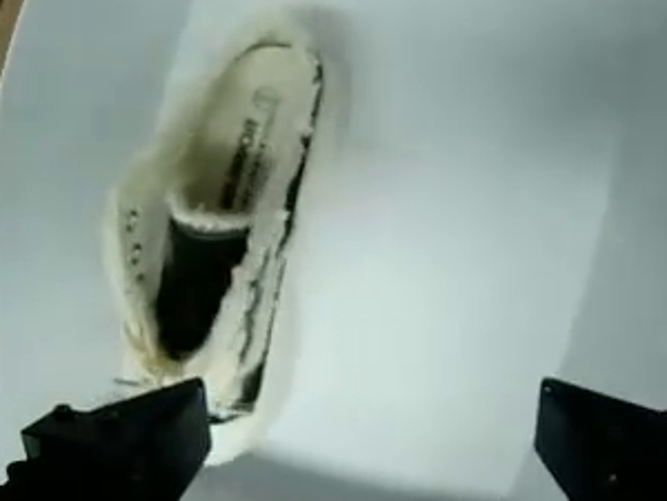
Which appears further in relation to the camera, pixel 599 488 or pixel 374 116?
pixel 374 116

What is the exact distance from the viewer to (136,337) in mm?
223

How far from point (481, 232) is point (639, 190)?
0.10 metres

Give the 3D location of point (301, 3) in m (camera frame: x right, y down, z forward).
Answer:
(-0.022, -0.152, 0.263)

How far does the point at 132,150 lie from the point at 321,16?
0.14 m

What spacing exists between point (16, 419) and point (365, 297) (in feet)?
0.70

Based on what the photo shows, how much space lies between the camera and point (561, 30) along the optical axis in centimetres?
24.1

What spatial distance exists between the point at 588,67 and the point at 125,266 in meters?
0.28

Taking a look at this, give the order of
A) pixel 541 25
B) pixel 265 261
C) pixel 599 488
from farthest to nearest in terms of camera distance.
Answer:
pixel 541 25, pixel 265 261, pixel 599 488

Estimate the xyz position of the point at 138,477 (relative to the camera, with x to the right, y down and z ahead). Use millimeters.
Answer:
(-36, 41, 74)

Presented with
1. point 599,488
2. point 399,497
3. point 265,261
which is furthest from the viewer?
point 399,497

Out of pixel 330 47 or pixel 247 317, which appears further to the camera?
pixel 330 47

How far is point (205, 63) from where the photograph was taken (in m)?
0.28

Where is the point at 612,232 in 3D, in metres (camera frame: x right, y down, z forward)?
(0.160, -0.009, 0.237)

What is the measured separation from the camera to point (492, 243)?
0.869 feet

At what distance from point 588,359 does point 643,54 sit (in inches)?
7.31

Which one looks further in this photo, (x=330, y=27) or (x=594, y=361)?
(x=330, y=27)

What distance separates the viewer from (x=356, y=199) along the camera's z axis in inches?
10.76

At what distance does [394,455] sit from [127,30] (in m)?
0.31

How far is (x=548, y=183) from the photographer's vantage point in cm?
25.5

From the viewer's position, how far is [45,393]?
0.710 feet

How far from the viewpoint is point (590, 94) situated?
244 mm

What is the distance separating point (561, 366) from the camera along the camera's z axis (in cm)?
26.6
